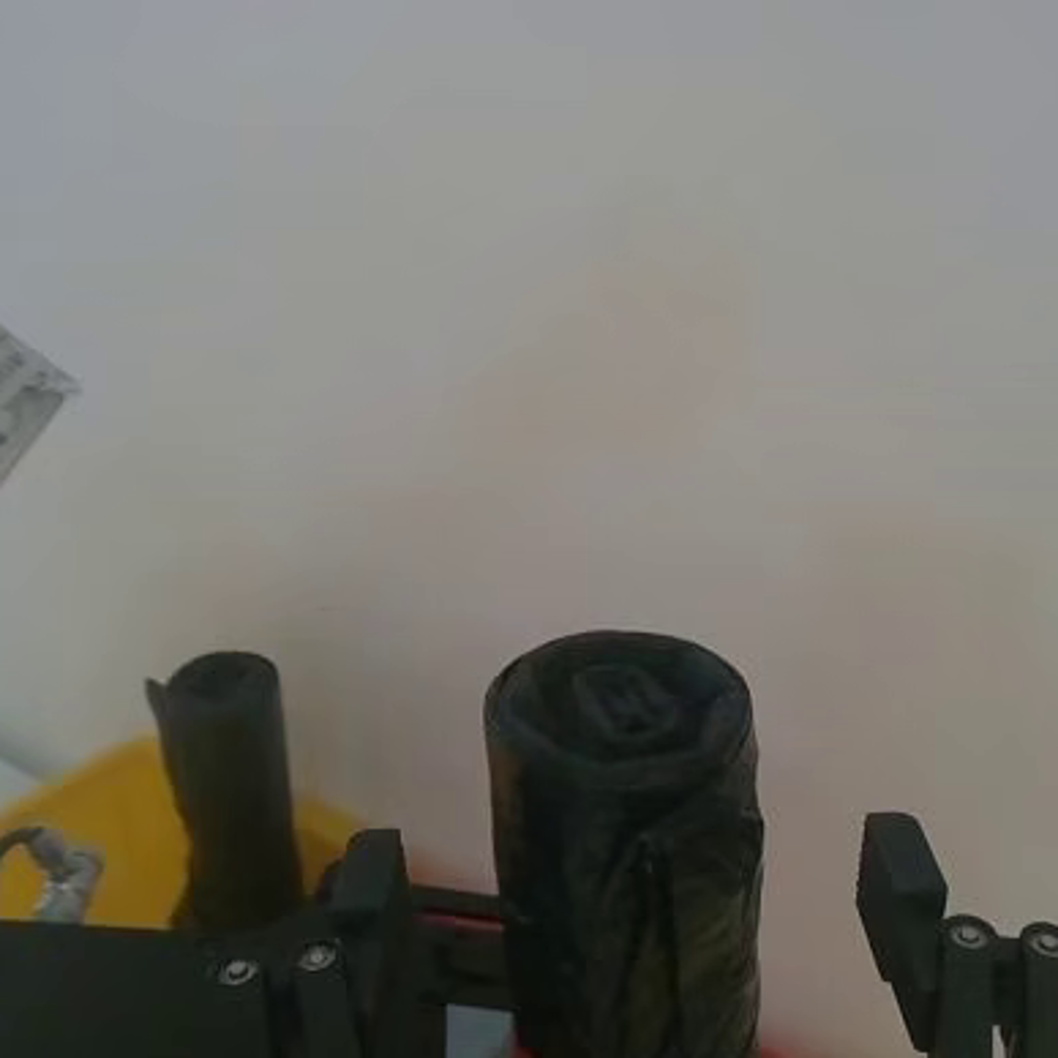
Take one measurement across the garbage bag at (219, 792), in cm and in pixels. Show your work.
Real size ~ 4.2 cm
Endpoints: (175, 798), (289, 785)
Apparent size = sqrt((289 - 175)**2 + (798 - 785)**2) = 115 px
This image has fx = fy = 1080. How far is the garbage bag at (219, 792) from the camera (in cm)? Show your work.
Distance from the camera = focal length * real size / apparent size = 1080 * 4.2 / 115 = 39.4 cm
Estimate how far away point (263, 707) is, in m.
0.393
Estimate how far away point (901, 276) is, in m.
0.275
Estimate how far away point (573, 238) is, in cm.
31.9
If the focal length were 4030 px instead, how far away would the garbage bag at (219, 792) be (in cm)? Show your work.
Distance from the camera = focal length * real size / apparent size = 4030 * 4.2 / 115 = 147.2 cm
